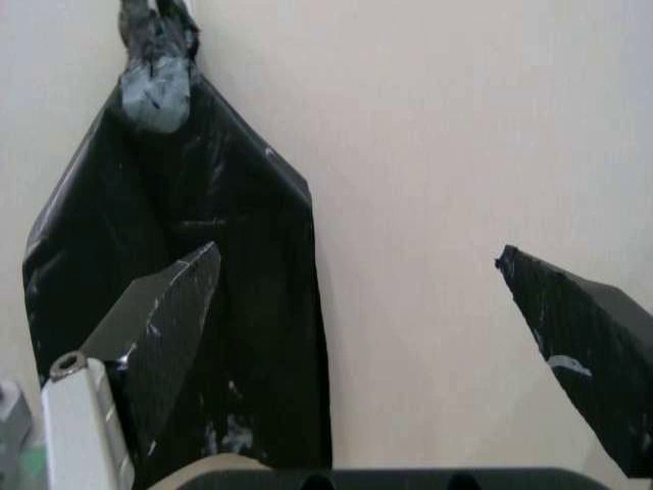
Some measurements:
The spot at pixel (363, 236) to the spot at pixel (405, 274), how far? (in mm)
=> roughly 66 millimeters
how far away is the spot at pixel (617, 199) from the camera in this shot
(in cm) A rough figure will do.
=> roughly 40 centimeters
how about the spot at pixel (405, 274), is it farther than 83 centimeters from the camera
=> no
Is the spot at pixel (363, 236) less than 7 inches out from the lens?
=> no
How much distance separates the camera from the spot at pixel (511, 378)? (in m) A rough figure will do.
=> roughly 0.45 meters
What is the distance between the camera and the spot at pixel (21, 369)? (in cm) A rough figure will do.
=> roughly 42 centimeters
